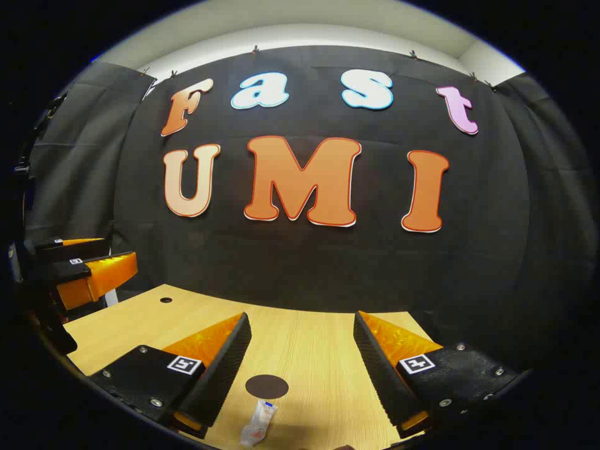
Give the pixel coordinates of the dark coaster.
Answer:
[267, 386]

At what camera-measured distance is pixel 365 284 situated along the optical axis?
24.68 inches

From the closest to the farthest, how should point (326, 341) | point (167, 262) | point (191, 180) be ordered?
1. point (326, 341)
2. point (191, 180)
3. point (167, 262)

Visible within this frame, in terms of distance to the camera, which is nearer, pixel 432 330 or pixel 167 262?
pixel 432 330

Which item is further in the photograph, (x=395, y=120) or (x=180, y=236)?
(x=180, y=236)

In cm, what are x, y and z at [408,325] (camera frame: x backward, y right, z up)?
(-52.4, 36.9, -38.5)

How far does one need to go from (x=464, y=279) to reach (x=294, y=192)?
2.438 ft

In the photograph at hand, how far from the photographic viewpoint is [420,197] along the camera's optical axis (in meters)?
0.552

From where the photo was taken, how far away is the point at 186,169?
0.672 metres

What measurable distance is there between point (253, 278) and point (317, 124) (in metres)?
0.648

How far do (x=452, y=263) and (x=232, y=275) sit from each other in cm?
82.9

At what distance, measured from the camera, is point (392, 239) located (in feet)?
1.931

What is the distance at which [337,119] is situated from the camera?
56.6cm

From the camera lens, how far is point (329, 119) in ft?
1.870

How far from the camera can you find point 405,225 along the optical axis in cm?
57.4

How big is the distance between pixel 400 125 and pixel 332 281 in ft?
2.128

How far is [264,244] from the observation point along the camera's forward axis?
0.662m

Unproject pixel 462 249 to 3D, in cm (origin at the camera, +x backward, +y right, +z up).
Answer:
(-54.2, 59.0, -9.3)
